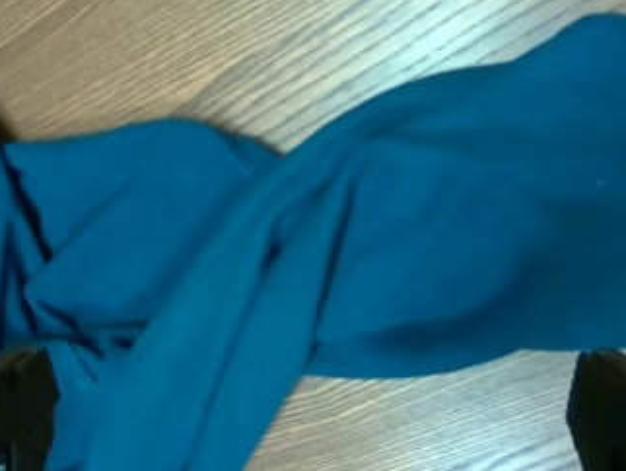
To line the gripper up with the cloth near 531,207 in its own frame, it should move 11.7 centimetres to the right and 9.7 centimetres down.
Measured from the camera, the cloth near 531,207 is 33.8 centimetres away.
